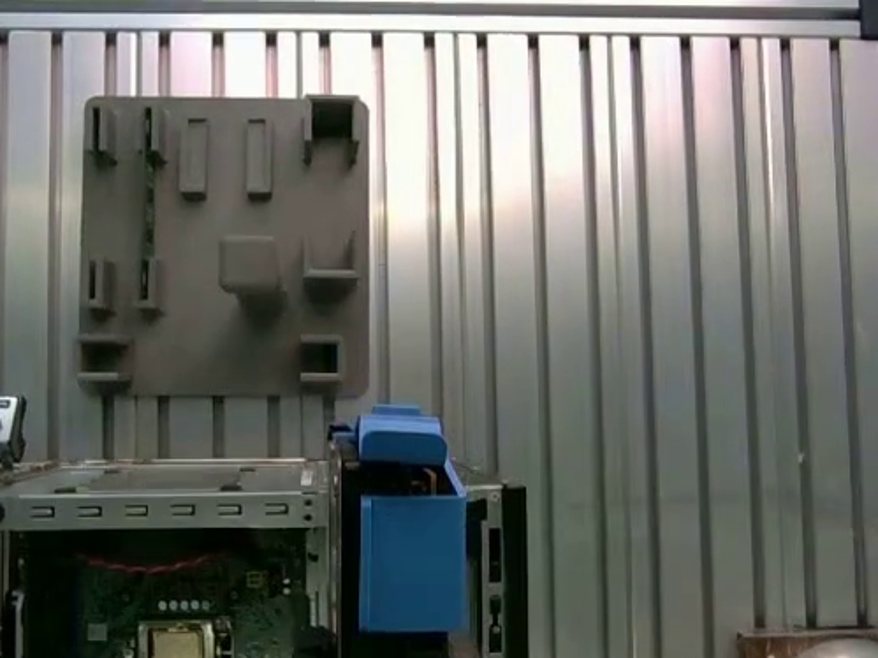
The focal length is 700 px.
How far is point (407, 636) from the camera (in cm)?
13.0
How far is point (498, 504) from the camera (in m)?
0.340
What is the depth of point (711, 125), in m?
0.528
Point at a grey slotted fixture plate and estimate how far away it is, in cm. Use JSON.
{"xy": [227, 204], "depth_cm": 50.0}
